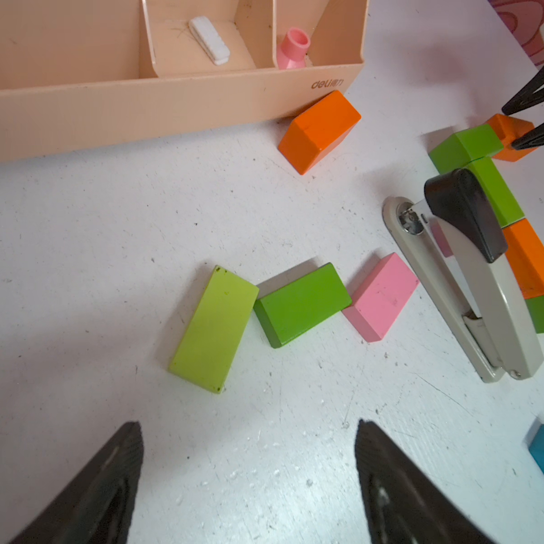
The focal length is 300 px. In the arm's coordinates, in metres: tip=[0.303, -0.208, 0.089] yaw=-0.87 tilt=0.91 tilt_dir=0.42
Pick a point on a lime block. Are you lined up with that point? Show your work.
Lime block: at (214, 329)
Where the gripper would land if lowered straight down: (200, 425)
Error right in the picture ~ 0.003 m
Error up in the picture ~ 0.045 m
Picture right, in the arm's axes = (cos(yaw), sin(yaw)) = (cos(-0.87), sin(-0.87)) = (0.645, -0.764)
Picture up, in the arm's axes = (-sin(yaw), cos(yaw)) = (0.764, 0.645)
Move = error right * picture right + error up * picture up = 0.003 * (0.645, -0.764) + 0.045 * (0.764, 0.645) = (0.036, 0.027) m
Goal = tip + move = (0.303, -0.208) + (0.036, 0.027) = (0.339, -0.181) m
Length of the move = sqrt(0.036**2 + 0.027**2) = 0.045 m
Lined up (within 0.02 m)? 0.045 >= 0.02, so no
